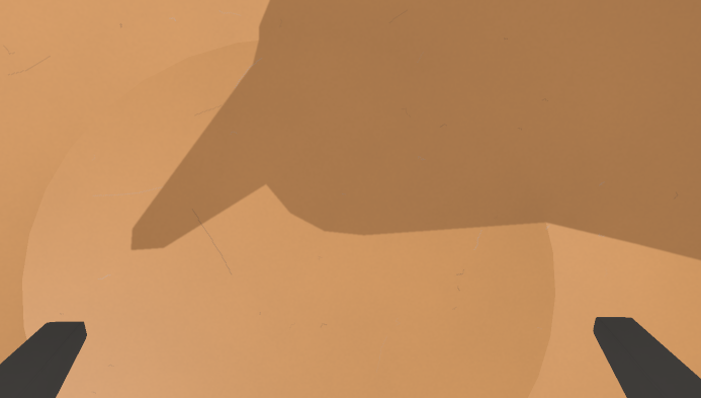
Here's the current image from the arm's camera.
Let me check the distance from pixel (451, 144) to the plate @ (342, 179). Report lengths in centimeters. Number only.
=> 2.5
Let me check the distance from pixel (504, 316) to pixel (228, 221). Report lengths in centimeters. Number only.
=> 6.7
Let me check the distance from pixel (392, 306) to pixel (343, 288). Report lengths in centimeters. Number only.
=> 1.2
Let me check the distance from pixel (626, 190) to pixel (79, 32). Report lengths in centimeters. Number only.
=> 11.6
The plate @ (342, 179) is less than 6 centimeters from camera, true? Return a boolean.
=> False
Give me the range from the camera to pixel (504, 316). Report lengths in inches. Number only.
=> 5.2
